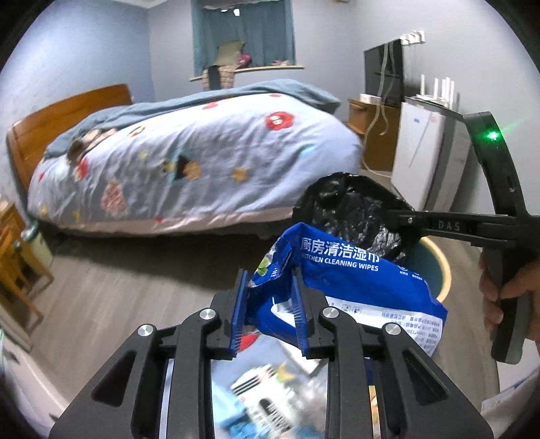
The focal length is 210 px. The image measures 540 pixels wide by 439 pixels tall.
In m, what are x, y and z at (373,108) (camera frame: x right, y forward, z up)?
(0.696, 1.116, 0.772)

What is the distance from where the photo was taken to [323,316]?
0.251 ft

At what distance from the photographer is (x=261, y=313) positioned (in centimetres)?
11.5

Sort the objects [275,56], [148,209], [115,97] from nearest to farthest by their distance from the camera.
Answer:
[148,209] < [115,97] < [275,56]

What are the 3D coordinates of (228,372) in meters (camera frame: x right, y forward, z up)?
(-0.067, 0.268, -0.243)

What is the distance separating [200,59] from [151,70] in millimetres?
876

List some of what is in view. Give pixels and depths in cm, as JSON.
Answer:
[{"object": "white fridge", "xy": [429, 152], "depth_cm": 68.9}, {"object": "blue quilt", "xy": [189, 162], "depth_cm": 55.2}, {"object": "blue kitchen wipes packet", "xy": [351, 287], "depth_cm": 12.6}, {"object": "black trash bag", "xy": [351, 209], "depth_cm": 22.8}]

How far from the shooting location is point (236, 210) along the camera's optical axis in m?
0.528

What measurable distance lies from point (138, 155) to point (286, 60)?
281.9 cm

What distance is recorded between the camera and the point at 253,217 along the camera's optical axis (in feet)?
1.689

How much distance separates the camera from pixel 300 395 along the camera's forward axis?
236 mm

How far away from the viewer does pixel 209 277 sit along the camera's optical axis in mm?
723

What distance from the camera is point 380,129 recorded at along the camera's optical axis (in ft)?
3.844

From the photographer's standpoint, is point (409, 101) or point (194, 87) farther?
point (194, 87)

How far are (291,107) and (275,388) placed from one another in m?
0.642

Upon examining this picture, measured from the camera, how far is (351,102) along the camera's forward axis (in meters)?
1.406

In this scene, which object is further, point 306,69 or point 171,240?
point 306,69

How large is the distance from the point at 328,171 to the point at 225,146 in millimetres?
280
